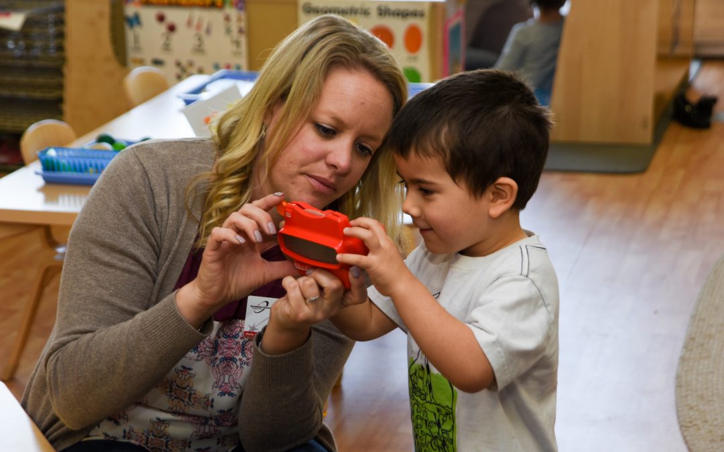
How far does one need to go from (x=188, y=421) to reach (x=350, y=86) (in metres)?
0.61

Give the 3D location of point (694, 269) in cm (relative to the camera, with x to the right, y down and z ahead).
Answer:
(129, 17, 362)

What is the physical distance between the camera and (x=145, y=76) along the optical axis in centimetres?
350

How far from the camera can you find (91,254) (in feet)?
4.82

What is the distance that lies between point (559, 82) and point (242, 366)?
4.11 m

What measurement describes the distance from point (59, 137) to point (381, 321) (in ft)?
5.89

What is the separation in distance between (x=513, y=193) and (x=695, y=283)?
2.48 meters

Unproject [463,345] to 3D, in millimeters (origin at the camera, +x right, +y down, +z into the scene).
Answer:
(127, 151, 1175)

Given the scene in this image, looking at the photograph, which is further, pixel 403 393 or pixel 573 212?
pixel 573 212

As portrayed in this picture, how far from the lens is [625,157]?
5027 mm

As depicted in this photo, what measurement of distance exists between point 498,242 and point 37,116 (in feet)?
12.3

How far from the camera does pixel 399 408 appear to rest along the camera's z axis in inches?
109

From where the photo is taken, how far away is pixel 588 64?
524 centimetres

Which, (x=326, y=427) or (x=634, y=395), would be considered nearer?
(x=326, y=427)

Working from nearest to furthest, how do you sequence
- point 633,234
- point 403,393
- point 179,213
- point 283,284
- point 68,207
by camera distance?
point 283,284, point 179,213, point 68,207, point 403,393, point 633,234

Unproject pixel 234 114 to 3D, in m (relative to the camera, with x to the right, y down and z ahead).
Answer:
(-0.22, -0.19, 1.63)

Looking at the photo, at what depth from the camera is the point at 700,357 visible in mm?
2926

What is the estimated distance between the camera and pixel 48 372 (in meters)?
1.42

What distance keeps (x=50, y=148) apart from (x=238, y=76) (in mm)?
1055

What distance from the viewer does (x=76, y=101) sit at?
14.7ft

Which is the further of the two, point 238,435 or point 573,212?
point 573,212

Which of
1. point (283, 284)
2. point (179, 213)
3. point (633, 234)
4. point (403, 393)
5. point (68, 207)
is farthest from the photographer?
point (633, 234)

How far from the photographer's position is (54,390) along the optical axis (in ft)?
4.66
